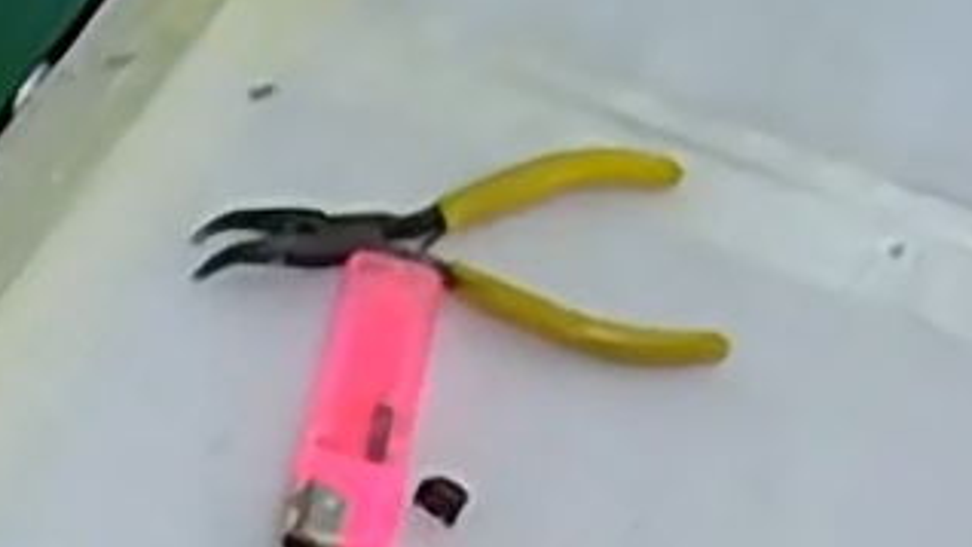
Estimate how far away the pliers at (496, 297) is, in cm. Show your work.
Edge pixels: (193, 237), (728, 347)
Physical size parallel to the image plane ≈ 12.7 cm
Size in the image = √((728 − 193)² + (347 − 237)²) = 546 px
Focal length ≈ 2050 px
Distance = focal length × physical size ÷ size in the image = 2050 × 12.7 ÷ 546 = 47.7 cm
